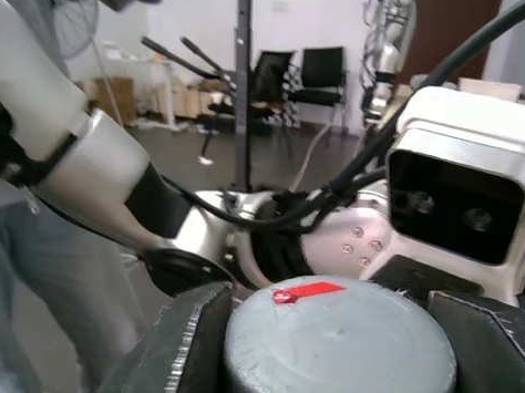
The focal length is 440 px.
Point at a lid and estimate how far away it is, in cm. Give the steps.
Pixel: (339, 366)
Edge pixels: (227, 368), (454, 368)
Size in the image = 454 - 227 = 227 px
Actual size: about 4.1 cm
Depth = focal length * actual size / size in the image = 440 * 4.1 / 227 = 7.9 cm
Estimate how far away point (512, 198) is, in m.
0.113
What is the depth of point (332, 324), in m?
0.087
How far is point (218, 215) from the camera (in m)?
0.287
